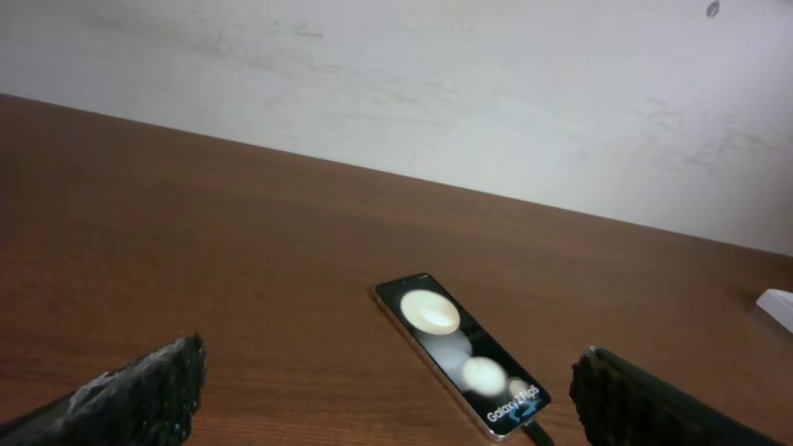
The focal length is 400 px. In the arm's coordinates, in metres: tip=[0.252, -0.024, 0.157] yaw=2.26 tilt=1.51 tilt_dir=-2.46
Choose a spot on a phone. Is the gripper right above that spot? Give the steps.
Phone: at (493, 388)
Going straight down, the gripper lands: below the picture
Error right in the picture ≈ 0.115 m
Error up in the picture ≈ 0.140 m
Picture right, in the arm's axes = (cos(yaw), sin(yaw)) = (cos(2.26), sin(2.26)) = (-0.636, 0.772)
Picture up, in the arm's axes = (-sin(yaw), cos(yaw)) = (-0.772, -0.636)
Move = error right · picture right + error up · picture up = 0.115 · (-0.636, 0.772) + 0.140 · (-0.772, -0.636) = (-0.181, 0.000) m
Goal = tip + move = (0.252, -0.024) + (-0.181, 0.000) = (0.071, -0.024) m
Distance to move = √((-0.181)² + 0.000²) = 0.181 m
Lined up (within 0.02 m)? 0.181 ≥ 0.02, so no
